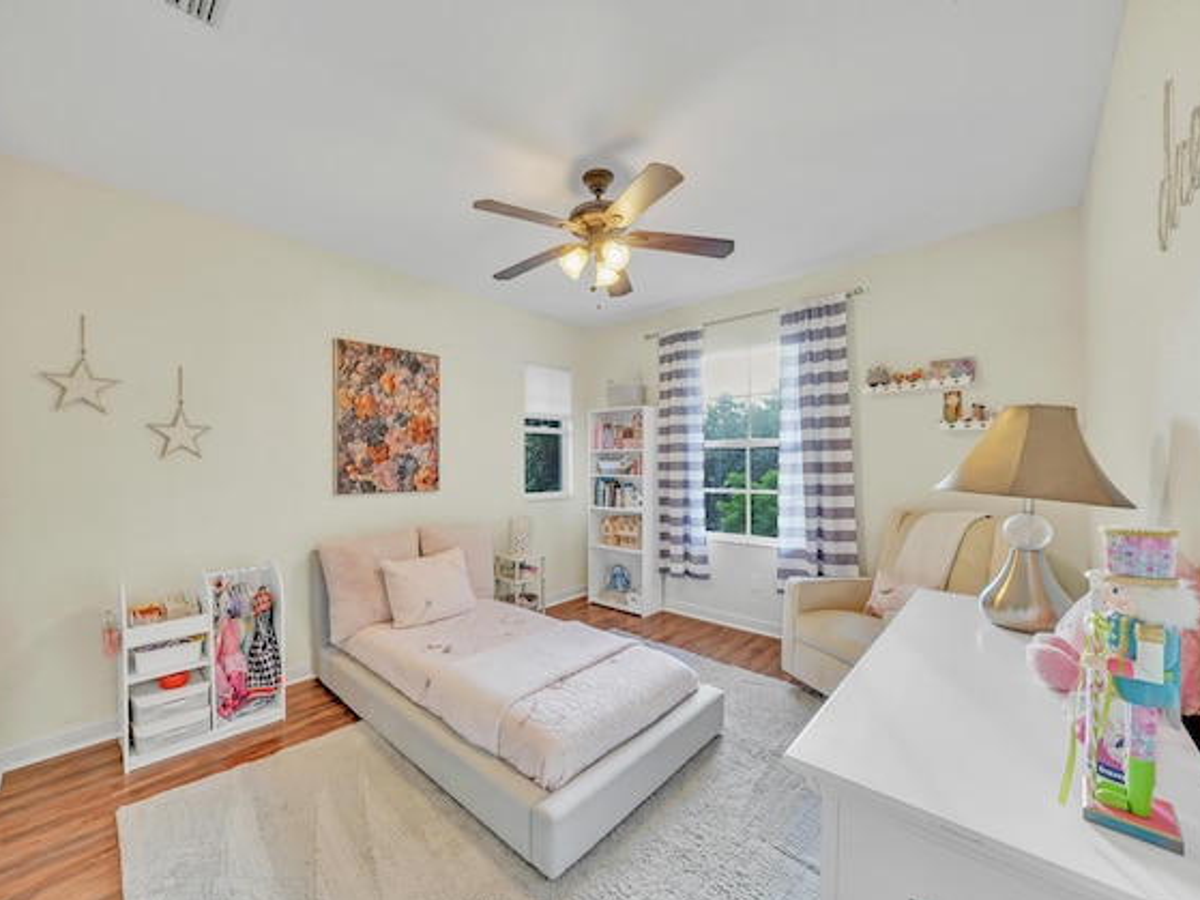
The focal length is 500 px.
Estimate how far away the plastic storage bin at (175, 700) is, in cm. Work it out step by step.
Endpoints: (129, 706), (209, 688)
True size ≈ 35.9 cm
Apparent size = √((209 - 129)² + (706 - 688)²) = 82 px
Depth = focal length × true size / apparent size = 500 × 35.9 / 82 = 218.9 cm
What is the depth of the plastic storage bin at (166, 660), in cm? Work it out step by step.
Endpoints: (129, 665), (203, 650)
True size ≈ 33.5 cm
Apparent size = √((203 - 129)² + (665 - 650)²) = 76 px
Depth = focal length × true size / apparent size = 500 × 33.5 / 76 = 220.4 cm
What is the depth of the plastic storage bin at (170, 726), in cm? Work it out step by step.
Endpoints: (131, 741), (210, 719)
True size ≈ 36.2 cm
Apparent size = √((210 - 131)² + (741 - 719)²) = 82 px
Depth = focal length × true size / apparent size = 500 × 36.2 / 82 = 220.7 cm
